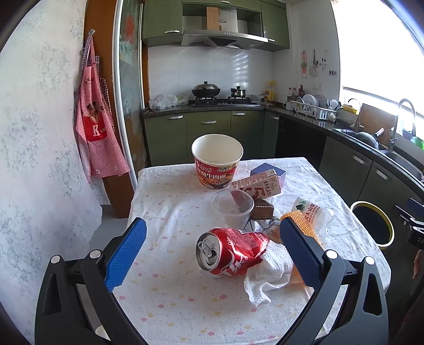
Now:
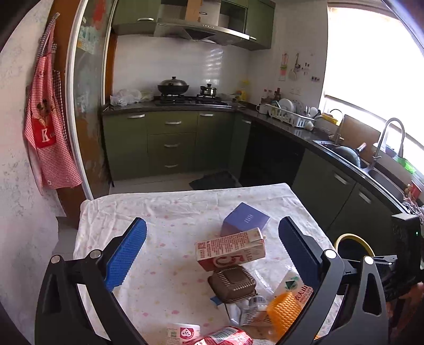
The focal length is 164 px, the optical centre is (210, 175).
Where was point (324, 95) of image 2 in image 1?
[342, 87]
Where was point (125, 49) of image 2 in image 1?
[157, 59]
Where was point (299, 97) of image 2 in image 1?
[321, 92]
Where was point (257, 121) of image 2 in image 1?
[284, 116]
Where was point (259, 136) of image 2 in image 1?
[286, 129]
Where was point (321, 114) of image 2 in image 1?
[342, 106]
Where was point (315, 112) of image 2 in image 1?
[336, 104]
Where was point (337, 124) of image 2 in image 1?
[356, 113]
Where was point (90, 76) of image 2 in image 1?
[131, 83]
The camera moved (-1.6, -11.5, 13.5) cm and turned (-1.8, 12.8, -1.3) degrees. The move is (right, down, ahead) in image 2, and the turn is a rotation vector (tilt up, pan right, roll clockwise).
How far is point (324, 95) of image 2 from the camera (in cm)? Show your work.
Match in image 1: (342, 87)
Lens distortion: too large to triangulate
Estimated depth ~ 115.6 cm
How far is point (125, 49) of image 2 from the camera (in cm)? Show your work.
Match in image 1: (157, 59)
Lens distortion: too large to triangulate
Estimated depth ~ 121.2 cm
